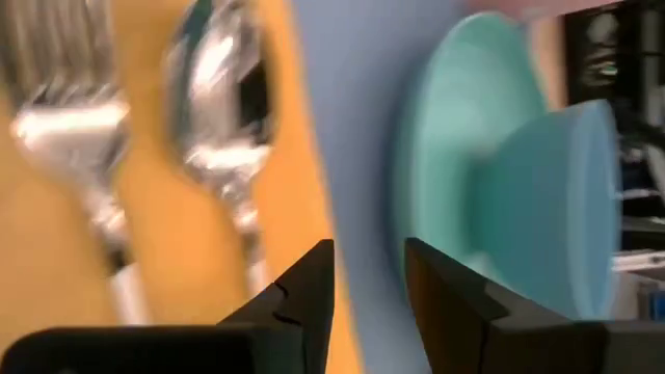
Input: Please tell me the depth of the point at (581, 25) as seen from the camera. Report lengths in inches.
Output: I'd say 19.1 in.
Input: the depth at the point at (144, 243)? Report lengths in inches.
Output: Approximately 4.5 in.
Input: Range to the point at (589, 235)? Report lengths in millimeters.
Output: 250 mm or so.
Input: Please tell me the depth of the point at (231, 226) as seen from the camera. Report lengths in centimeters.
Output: Looks like 13.7 cm.
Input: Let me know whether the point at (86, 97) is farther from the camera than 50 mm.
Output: yes
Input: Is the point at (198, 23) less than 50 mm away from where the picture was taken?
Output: no
